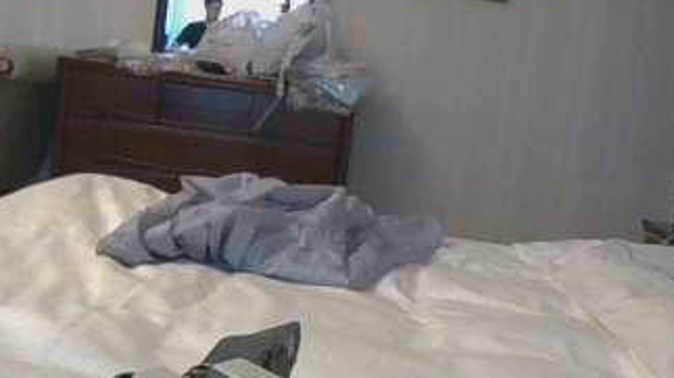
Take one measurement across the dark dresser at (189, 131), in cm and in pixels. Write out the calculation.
True size ≈ 113.2 cm
Edges: (59, 116), (347, 150)
Size in pixels = √((347 − 59)² + (150 − 116)²) = 290 px
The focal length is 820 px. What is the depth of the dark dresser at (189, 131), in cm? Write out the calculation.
Distance = focal length × true size / size in pixels = 820 × 113.2 / 290 = 320.1 cm
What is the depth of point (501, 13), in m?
3.802
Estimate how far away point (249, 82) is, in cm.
323.5
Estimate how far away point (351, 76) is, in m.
3.357
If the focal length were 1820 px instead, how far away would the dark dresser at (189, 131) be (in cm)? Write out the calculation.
Distance = focal length × true size / size in pixels = 1820 × 113.2 / 290 = 710.4 cm
